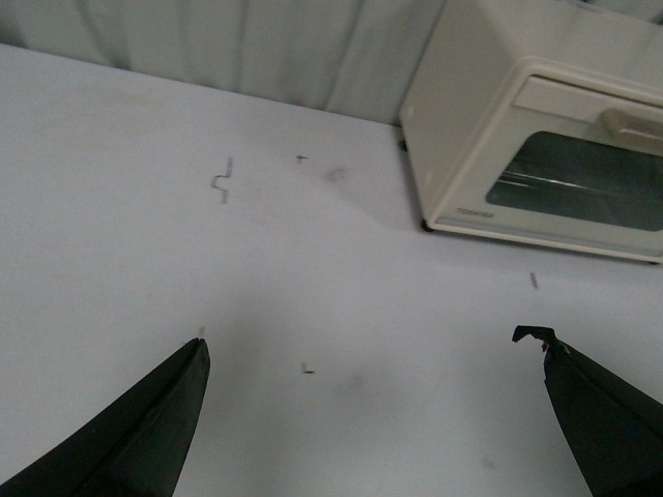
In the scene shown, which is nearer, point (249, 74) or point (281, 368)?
point (281, 368)

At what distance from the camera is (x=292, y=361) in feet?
1.066

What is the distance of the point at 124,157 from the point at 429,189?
0.312m

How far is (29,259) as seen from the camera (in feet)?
1.073

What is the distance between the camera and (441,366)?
1.165 ft

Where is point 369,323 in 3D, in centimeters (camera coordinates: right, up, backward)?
(3.4, -6.1, -36.6)

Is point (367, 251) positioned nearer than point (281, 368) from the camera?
No

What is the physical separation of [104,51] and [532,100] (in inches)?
18.62

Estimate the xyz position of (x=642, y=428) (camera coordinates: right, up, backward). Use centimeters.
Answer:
(5.4, -3.0, -7.1)

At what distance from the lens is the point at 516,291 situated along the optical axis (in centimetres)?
43.3

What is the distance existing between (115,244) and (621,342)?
50.2 centimetres

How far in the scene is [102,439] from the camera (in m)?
0.067

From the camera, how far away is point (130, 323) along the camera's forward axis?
31.3cm

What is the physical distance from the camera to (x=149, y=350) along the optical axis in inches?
11.94

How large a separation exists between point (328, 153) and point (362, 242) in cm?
13.9

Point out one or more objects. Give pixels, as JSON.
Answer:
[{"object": "oven", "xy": [540, 145]}]

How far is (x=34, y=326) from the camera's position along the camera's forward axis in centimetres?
29.3

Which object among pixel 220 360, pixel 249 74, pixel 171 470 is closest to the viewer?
pixel 171 470
